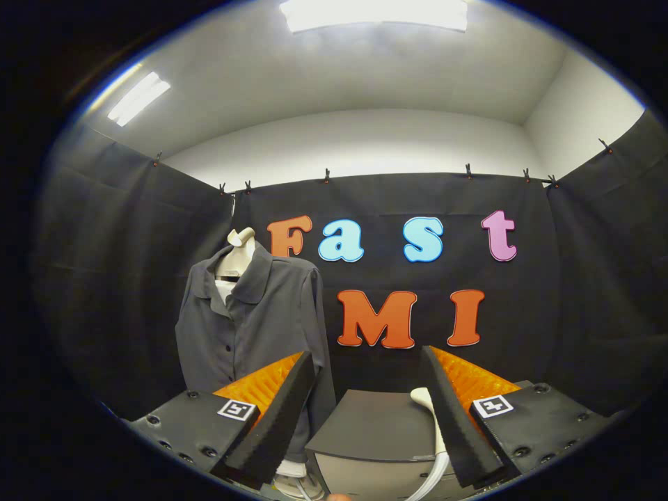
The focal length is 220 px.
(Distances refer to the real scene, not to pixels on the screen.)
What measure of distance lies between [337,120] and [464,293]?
209.8cm

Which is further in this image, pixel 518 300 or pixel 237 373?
pixel 518 300

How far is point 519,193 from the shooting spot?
90.8cm

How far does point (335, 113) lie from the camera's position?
1.92 metres

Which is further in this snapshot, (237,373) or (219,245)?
(219,245)

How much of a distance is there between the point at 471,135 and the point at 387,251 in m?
1.74

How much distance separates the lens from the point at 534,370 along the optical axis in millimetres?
661

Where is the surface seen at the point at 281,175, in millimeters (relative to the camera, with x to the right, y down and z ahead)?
(-491, -769, 1871)

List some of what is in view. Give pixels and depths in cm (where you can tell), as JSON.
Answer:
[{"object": "dark grey box", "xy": [376, 424]}, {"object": "black cloth wall", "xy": [578, 292]}, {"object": "pale mannequin torso", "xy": [239, 256], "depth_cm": 53.8}, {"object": "dark grey button-up shirt", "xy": [251, 320], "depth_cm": 44.8}]

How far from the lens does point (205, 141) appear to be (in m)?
2.31

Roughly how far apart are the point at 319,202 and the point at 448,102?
188.5cm

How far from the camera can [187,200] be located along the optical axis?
108.1 centimetres

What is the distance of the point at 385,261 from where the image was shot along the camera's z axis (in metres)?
1.07

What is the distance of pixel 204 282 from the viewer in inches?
20.81

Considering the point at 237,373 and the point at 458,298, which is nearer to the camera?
the point at 237,373

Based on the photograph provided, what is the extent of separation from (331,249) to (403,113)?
1.82 meters

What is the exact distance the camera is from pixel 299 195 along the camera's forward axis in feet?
4.33

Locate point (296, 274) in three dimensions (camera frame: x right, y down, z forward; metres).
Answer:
(-0.081, 0.058, 0.477)
